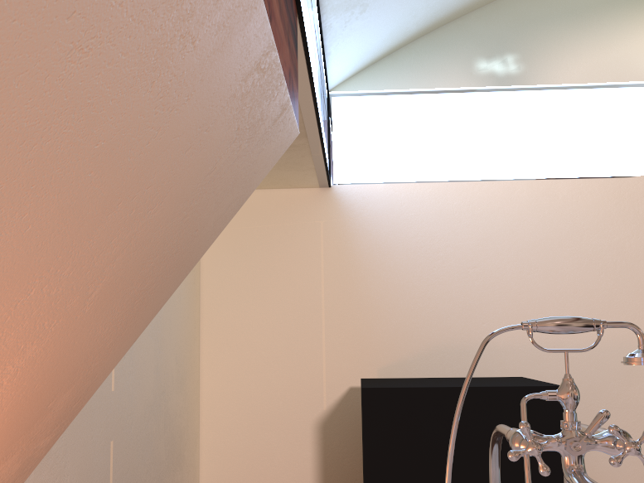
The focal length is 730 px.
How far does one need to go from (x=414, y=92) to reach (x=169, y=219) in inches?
130

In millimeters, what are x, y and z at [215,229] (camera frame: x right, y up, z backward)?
(-280, 32, -1934)

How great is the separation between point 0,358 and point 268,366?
3.14 metres

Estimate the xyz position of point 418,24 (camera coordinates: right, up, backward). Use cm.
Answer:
(58, 130, -444)

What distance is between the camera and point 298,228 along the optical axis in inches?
176

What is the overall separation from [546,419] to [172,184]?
2.31 meters

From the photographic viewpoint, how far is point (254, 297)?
441 centimetres

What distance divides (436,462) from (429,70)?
250cm

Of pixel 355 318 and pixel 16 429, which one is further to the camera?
pixel 355 318

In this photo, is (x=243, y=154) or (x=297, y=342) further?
(x=297, y=342)

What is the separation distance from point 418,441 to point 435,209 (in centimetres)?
168

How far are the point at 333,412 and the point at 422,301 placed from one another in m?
0.84

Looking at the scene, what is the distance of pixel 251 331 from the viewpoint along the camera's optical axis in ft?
14.4

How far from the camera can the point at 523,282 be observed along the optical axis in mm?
4353

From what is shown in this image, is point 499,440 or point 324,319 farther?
point 324,319

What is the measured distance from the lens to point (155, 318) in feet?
11.2

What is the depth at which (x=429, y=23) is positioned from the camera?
4523 mm

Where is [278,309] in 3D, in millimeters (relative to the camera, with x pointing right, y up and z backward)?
(-264, -409, -4395)

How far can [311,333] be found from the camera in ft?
14.3

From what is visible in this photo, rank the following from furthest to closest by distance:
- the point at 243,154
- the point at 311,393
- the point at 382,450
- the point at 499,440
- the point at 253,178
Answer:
the point at 311,393
the point at 382,450
the point at 253,178
the point at 243,154
the point at 499,440

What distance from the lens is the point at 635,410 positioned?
4.22m

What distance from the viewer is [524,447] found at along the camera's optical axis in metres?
1.24

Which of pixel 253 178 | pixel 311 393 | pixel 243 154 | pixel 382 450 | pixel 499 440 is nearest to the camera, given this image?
pixel 499 440
